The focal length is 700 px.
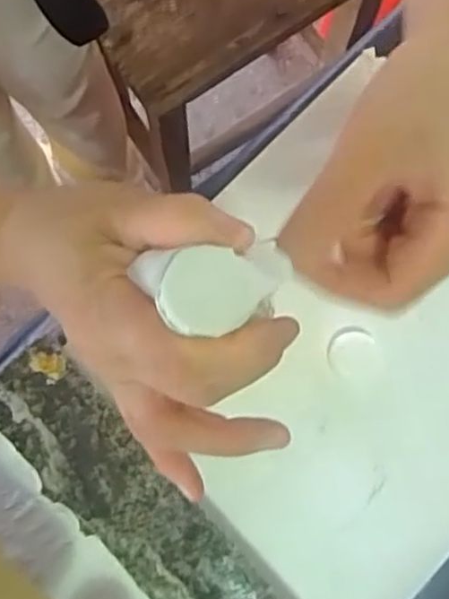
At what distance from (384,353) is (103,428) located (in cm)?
18.4

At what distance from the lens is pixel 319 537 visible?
0.442 m

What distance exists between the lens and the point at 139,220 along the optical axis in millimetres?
258

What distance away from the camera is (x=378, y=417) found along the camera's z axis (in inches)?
17.83

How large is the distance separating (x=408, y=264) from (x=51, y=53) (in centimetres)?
56.0

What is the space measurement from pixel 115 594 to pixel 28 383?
0.432 ft

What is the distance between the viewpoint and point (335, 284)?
26.6 centimetres

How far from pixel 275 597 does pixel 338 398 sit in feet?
0.403

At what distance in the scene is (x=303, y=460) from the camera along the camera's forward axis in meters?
0.448

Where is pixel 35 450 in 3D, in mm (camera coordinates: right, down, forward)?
(-113, 89, 419)

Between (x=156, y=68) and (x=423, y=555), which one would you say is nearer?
(x=423, y=555)

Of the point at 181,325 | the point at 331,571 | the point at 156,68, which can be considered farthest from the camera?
the point at 156,68

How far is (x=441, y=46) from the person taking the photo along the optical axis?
0.852 ft

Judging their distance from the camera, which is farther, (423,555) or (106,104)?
(106,104)

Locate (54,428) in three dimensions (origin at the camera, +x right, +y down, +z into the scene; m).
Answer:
(-0.103, 0.076, 0.421)

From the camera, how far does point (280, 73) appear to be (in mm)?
1248

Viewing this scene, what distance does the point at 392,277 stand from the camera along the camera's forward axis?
0.259 m

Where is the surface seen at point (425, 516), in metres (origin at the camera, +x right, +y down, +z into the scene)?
(0.124, 0.133, 0.449)

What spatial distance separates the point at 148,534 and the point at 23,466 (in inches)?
3.30

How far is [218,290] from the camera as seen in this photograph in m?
0.234

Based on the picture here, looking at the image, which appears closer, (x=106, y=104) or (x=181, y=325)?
(x=181, y=325)

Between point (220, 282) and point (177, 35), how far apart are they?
57.2cm

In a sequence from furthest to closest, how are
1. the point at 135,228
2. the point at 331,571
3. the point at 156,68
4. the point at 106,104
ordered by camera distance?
the point at 106,104
the point at 156,68
the point at 331,571
the point at 135,228
